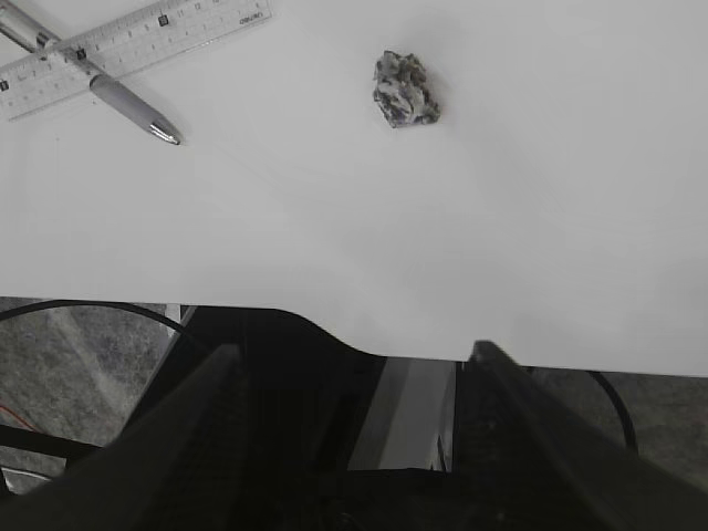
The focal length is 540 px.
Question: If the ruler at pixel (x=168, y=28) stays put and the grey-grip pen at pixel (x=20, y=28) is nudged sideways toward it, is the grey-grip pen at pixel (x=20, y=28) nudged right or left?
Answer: right

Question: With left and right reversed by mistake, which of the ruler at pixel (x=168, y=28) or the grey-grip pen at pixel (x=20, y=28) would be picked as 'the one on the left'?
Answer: the ruler

